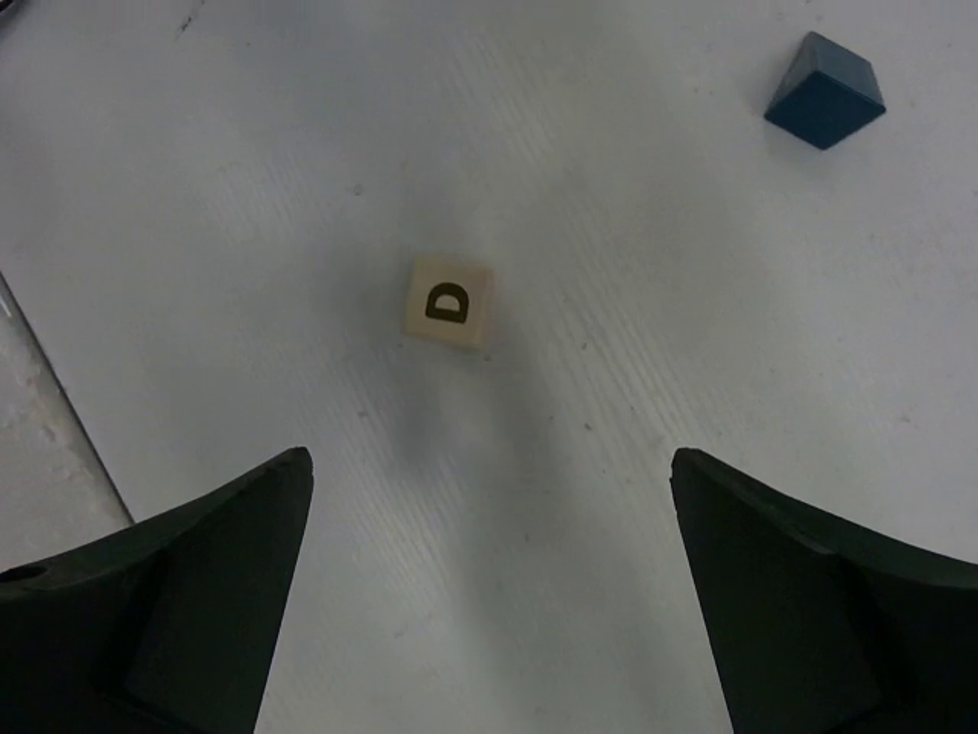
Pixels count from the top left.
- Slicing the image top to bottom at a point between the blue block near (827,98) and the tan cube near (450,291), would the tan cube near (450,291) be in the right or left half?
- left
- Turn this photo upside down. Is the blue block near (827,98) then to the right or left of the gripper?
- left
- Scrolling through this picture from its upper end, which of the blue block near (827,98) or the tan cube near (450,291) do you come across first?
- the blue block
